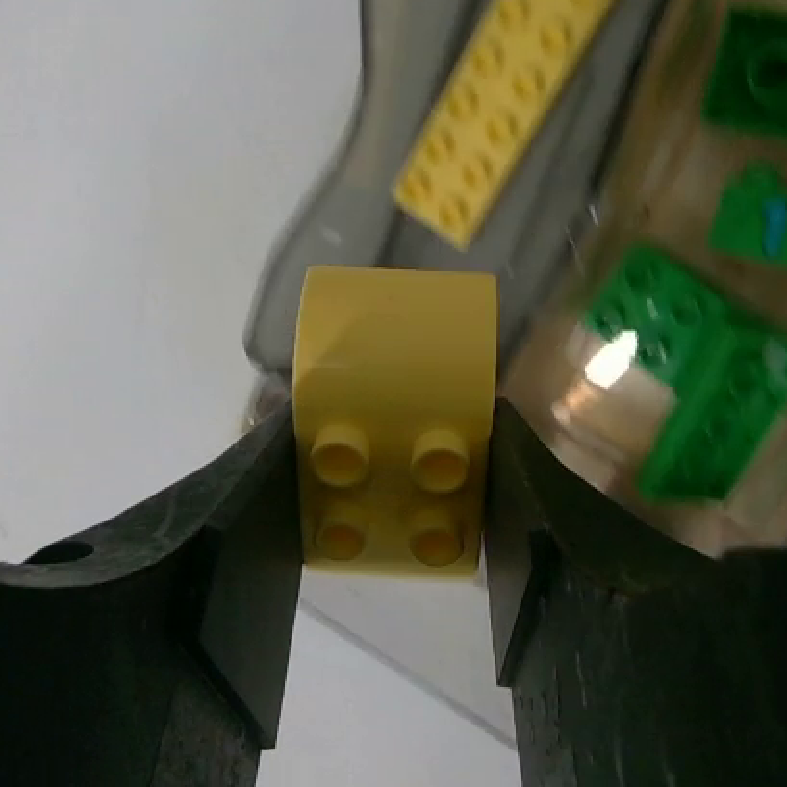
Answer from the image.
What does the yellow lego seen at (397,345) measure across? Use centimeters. Looks like 3.2 cm.
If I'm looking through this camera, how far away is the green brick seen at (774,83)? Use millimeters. About 205 mm.
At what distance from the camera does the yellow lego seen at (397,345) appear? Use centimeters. It's roughly 12.0 cm from the lens.
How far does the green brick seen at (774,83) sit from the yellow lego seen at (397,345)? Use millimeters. It comes to 148 mm.
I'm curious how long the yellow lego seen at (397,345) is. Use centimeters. Around 5.3 cm, longest side.
